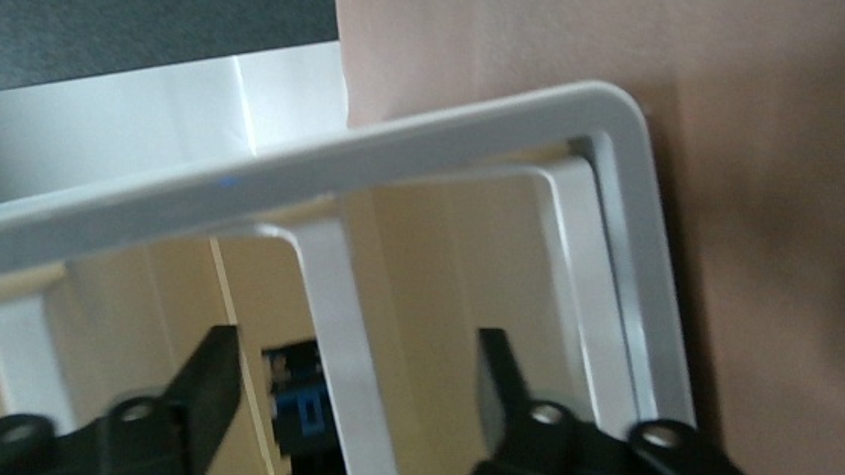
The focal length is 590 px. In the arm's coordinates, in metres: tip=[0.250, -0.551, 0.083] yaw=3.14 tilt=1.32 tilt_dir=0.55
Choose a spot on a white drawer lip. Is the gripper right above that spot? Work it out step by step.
White drawer lip: at (344, 344)
Where the gripper would land: (548, 320)
Error right in the picture ≈ 0.014 m (as if seen from straight overhead; perspective puts the point's pixel left of the landing spot)
Error up in the picture ≈ 0.033 m (as if seen from straight overhead; perspective puts the point's pixel below the landing spot)
Picture right, in the arm's axes = (cos(yaw), sin(yaw)) = (cos(3.14), sin(3.14)) = (-1.000, 0.002)
Picture up, in the arm's axes = (-sin(yaw), cos(yaw)) = (-0.002, -1.000)
Move = error right × picture right + error up × picture up = 0.014 × (-1.000, 0.002) + 0.033 × (-0.002, -1.000) = (-0.014, -0.033) m
Target = tip + move = (0.250, -0.551) + (-0.014, -0.033) = (0.236, -0.584) m
Distance to move = √((-0.014)² + (-0.033)²) = 0.036 m
Lined up (within 0.02 m)? 0.036 ≥ 0.02, so no
